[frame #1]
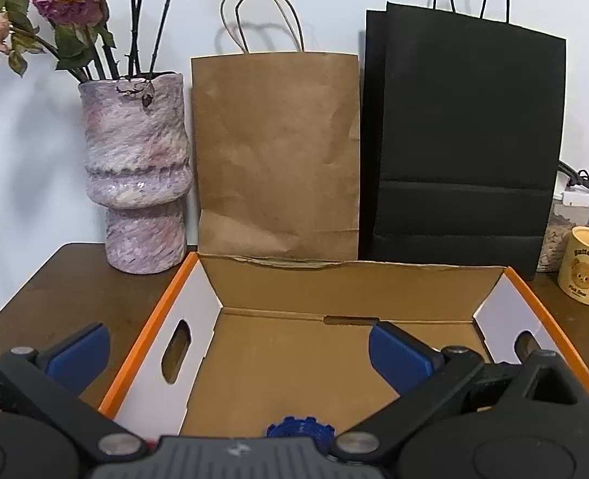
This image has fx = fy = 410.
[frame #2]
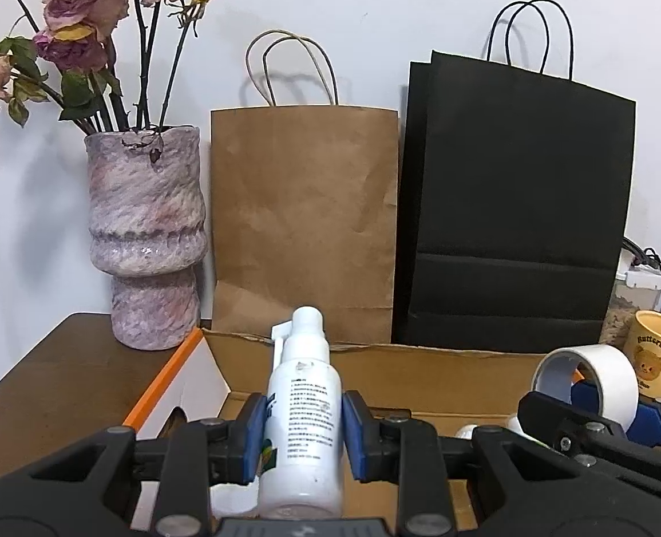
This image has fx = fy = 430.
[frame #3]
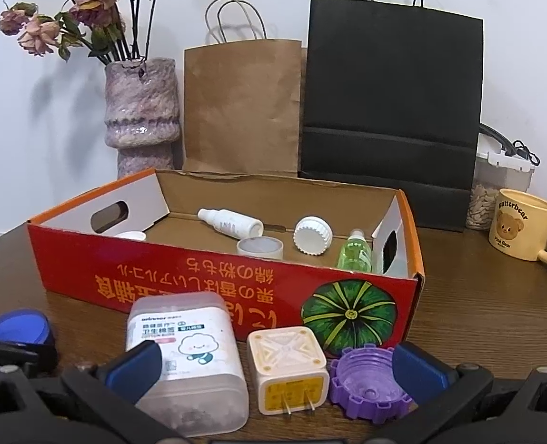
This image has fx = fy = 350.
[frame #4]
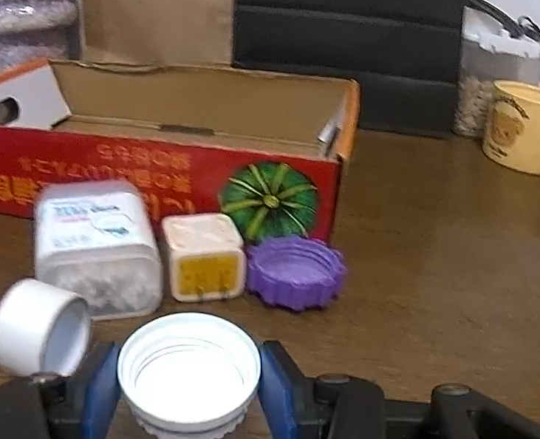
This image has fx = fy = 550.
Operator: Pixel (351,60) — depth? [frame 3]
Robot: 446 millimeters
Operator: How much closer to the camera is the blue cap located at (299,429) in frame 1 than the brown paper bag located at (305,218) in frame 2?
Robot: 188 millimeters
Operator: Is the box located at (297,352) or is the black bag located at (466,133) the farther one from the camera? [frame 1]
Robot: the black bag
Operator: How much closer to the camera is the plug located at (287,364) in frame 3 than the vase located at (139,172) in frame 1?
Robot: 240 millimeters
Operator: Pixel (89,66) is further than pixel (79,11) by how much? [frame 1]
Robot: 103 millimeters
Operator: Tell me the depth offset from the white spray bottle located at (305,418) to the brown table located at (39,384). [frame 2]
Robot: 221 millimeters
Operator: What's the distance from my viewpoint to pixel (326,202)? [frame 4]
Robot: 315 millimeters
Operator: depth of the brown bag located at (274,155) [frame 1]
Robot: 476 millimeters
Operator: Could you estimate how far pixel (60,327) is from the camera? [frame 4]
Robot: 225 millimeters
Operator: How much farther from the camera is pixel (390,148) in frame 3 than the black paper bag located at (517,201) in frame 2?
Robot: 70 millimeters
